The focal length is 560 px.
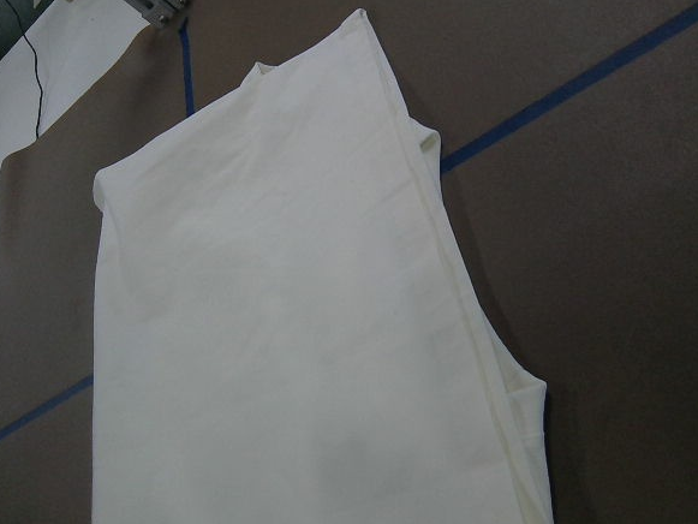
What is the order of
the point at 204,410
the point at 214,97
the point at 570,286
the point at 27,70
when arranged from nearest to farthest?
1. the point at 570,286
2. the point at 204,410
3. the point at 214,97
4. the point at 27,70

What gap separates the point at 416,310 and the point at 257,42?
32.6 cm

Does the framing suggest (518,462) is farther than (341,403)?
No

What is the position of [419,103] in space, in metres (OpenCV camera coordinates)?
(0.047, -0.104, 0.364)

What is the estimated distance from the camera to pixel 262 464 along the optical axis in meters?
0.336

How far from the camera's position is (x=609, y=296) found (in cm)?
25.3

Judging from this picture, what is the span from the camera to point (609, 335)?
0.247 metres

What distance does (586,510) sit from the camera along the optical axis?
0.752 feet

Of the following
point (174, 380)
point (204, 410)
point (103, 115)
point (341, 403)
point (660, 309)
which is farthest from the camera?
point (103, 115)

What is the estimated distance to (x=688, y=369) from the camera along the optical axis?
0.738ft

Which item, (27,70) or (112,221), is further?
(27,70)

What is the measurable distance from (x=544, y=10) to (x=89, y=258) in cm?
46.3

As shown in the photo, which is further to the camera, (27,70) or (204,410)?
(27,70)

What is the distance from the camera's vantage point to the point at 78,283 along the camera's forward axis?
0.553 metres

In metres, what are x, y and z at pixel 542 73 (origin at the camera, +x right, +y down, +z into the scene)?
(0.111, -0.108, 0.317)

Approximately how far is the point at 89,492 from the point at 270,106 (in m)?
0.338

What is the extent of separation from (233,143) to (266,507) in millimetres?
292

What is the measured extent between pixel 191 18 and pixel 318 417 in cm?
47.5

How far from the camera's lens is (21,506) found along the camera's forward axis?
0.480 metres

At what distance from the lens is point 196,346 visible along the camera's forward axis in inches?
16.11

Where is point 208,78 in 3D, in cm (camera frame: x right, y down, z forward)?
(-13.5, -17.7, 53.9)

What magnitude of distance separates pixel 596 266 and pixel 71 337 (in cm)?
46.6

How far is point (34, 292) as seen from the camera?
60.2cm
